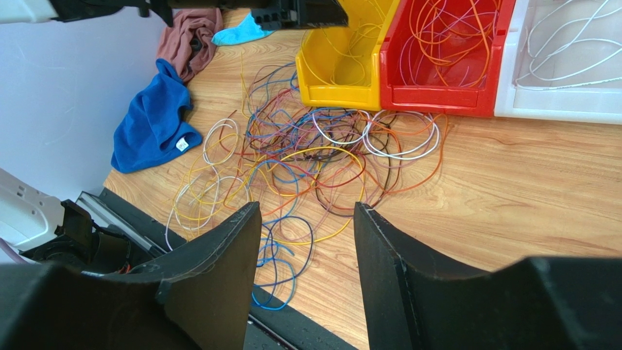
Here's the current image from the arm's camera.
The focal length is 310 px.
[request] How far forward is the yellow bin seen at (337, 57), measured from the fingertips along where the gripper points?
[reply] Something like 34.8 cm.
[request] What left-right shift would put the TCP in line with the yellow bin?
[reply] It's 4.6 cm to the right.
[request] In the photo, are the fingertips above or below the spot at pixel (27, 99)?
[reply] In the photo, the fingertips are below the spot at pixel (27, 99).
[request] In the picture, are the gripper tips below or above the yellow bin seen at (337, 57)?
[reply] In the picture, the gripper tips are below the yellow bin seen at (337, 57).
